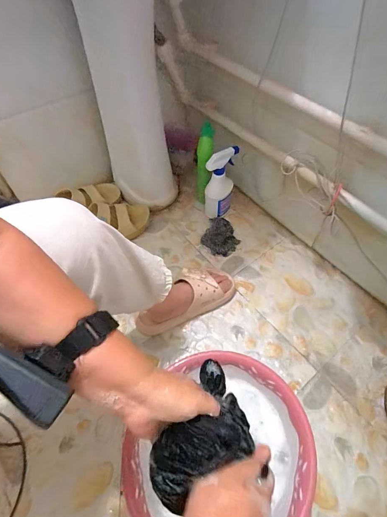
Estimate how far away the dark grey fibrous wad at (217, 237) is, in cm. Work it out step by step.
Opposite edges: (205, 229), (236, 248)
True span: about 10.3 cm
Span in the image = sqrt((236 - 205)^2 + (248 - 229)^2) = 36 px
Focal length: about 300 px
Depth = focal length * true span / span in the image = 300 * 10.3 / 36 = 85.8 cm
